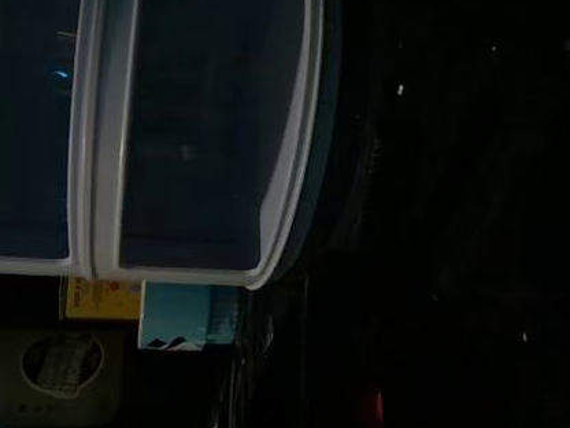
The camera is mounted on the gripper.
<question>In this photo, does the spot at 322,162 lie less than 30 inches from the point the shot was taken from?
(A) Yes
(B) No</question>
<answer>(A) Yes</answer>
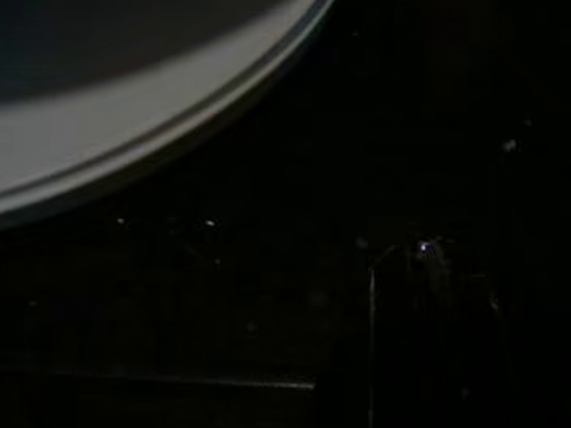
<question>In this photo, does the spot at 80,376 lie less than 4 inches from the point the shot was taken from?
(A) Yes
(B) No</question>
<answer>(B) No</answer>
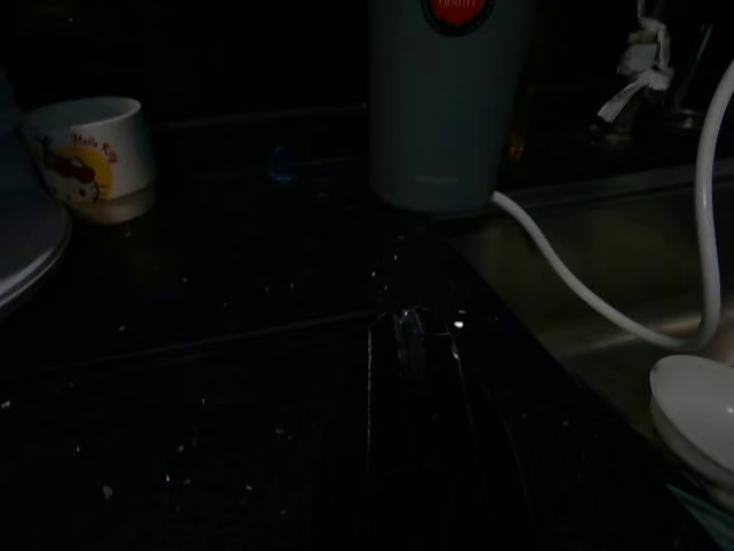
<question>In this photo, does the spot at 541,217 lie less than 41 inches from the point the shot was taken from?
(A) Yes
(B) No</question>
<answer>(A) Yes</answer>
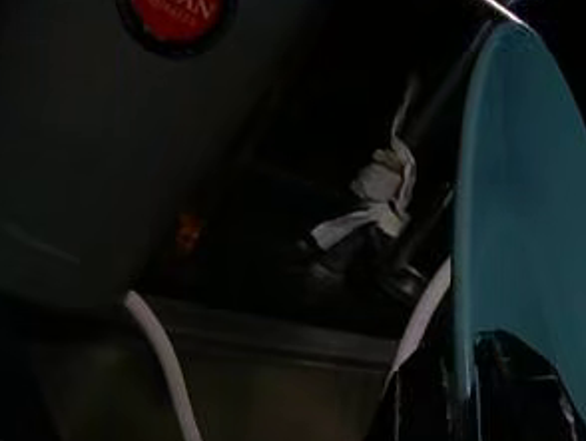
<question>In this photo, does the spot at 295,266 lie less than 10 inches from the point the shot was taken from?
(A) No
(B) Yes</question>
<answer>(A) No</answer>
